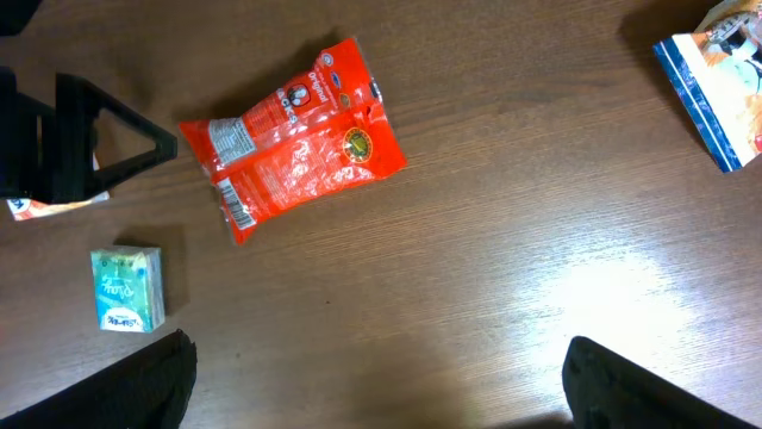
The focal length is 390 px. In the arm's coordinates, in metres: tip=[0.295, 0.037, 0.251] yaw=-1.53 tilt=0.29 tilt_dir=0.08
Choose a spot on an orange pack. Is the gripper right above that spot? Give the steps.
Orange pack: pixel (307, 147)
Where the gripper would land: (382, 214)
Offset right in the image ≈ -0.059 m
Offset up in the image ≈ 0.058 m
Image right, in the arm's axes = (cos(yaw), sin(yaw)) = (cos(-1.53), sin(-1.53)) = (0.041, -0.999)
Image up, in the arm's axes = (-sin(yaw), cos(yaw)) = (0.999, 0.041)
Move = offset right * image right + offset up * image up = -0.059 * (0.041, -0.999) + 0.058 * (0.999, 0.041) = (0.056, 0.061) m
Target = tip + move = (0.295, 0.037) + (0.056, 0.061) = (0.351, 0.098) m
Distance to move = sqrt(0.056^2 + 0.061^2) = 0.083 m
Lined up (within 0.02 m)? 0.083 >= 0.02, so no
